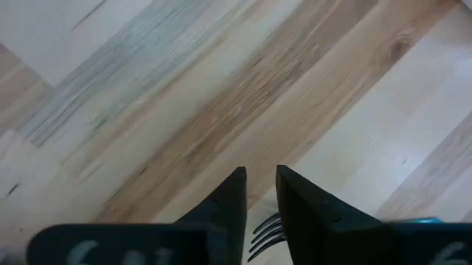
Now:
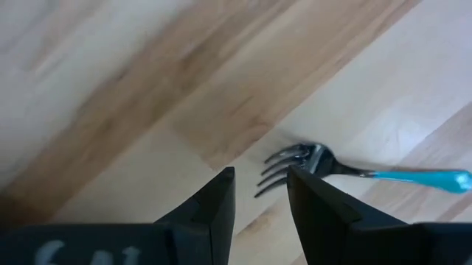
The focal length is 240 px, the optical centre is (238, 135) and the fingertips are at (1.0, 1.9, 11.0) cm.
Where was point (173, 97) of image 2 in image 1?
[180, 183]
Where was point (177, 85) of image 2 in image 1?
[183, 174]
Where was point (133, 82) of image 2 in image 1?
[150, 175]
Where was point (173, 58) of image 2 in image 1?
[180, 156]
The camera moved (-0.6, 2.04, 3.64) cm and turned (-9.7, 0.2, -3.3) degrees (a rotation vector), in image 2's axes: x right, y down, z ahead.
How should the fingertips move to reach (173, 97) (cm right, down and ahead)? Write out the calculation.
In image 1: (180, 183)
Lens distortion: small
With the camera's turn undone = (180, 183) rotated by (9.7, -0.2, 3.3) degrees = (179, 138)
Parallax in y = 138 - 97 = 41 px
Pixels from centre = 138 - 135 = 3 px
Depth = (focal length * move down - pixels from centre * move ahead) / parallax = (240 * 2.04 - 3 * 3.64) / 41 = (489.6 - 10.92) / 41 = 478.68 / 41 = 11.7 cm
Right of the camera = (x - centre x) * depth / focal length = (173 - 238) * 11.7 / 240 = -3.2 cm
Down from the camera = (y - centre y) * depth / focal length = (97 - 135) * 11.7 / 240 = -1.9 cm
From the fingertips = (right, down, depth) - fingertips = (-3.2, -1.9, 11.7) - (1.0, 1.9, 11.0) = (-4.2, -3.8, 0.7) cm
Is that point where the fingertips would close? no
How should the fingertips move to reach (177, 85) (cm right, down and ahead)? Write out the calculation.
In image 1: (183, 174)
Lens distortion: small
With the camera's turn undone = (183, 174) rotated by (9.7, -0.2, 3.3) degrees = (182, 130)
Parallax in y = 130 - 85 = 45 px
Pixels from centre = 130 - 135 = -5 px
Depth = (focal length * move down - pixels from centre * move ahead) / parallax = (240 * 2.04 - (-5) * 3.64) / 45 = (489.6 - (-18.2)) / 45 = 507.8 / 45 = 11.3 cm
Right of the camera = (x - centre x) * depth / focal length = (177 - 238) * 11.3 / 240 = -2.9 cm
Down from the camera = (y - centre y) * depth / focal length = (85 - 135) * 11.3 / 240 = -2.4 cm
From the fingertips = (right, down, depth) - fingertips = (-2.9, -2.4, 11.3) - (1.0, 1.9, 11.0) = (-3.9, -4.3, 0.3) cm
Is that point where the fingertips would close? no
